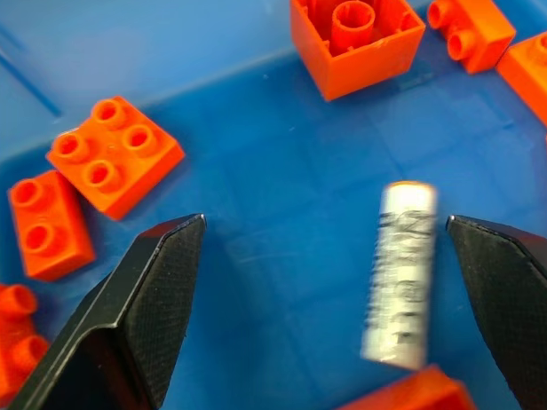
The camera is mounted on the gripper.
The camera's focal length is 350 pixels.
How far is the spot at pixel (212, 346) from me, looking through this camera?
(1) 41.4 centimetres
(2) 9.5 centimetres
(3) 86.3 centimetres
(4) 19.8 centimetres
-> (2) 9.5 centimetres
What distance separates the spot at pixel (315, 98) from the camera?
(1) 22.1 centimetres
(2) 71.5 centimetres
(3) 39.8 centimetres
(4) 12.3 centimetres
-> (4) 12.3 centimetres
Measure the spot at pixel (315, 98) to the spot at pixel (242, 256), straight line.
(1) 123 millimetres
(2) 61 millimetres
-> (2) 61 millimetres
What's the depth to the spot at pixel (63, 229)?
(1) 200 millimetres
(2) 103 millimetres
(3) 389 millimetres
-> (2) 103 millimetres
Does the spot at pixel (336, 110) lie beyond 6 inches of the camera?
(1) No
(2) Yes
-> (1) No
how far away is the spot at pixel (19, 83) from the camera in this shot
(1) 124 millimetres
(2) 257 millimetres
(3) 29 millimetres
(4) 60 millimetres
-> (1) 124 millimetres
